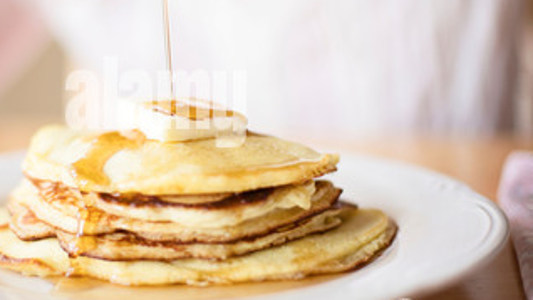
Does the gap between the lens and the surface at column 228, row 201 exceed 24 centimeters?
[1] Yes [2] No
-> 1
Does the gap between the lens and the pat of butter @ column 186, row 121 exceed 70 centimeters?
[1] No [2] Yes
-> 1
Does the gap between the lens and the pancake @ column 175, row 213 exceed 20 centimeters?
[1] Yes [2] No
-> 1
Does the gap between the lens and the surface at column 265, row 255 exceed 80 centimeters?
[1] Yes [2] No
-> 2
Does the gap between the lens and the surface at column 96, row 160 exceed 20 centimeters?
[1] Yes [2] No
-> 1
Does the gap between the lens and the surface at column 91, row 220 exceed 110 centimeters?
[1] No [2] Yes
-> 1
